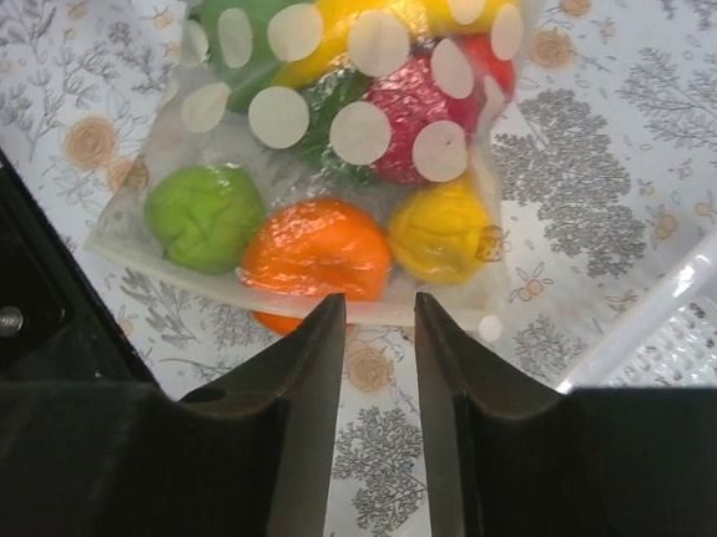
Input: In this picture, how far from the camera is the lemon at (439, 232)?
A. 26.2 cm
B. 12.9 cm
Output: A. 26.2 cm
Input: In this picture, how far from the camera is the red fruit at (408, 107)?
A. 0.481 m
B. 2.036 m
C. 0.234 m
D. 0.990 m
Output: C. 0.234 m
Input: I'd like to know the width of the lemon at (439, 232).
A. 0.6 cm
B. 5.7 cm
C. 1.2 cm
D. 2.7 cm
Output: B. 5.7 cm
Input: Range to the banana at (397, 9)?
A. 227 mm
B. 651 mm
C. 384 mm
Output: A. 227 mm
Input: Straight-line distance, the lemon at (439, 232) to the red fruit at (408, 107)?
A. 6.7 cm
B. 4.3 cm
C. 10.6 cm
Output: A. 6.7 cm
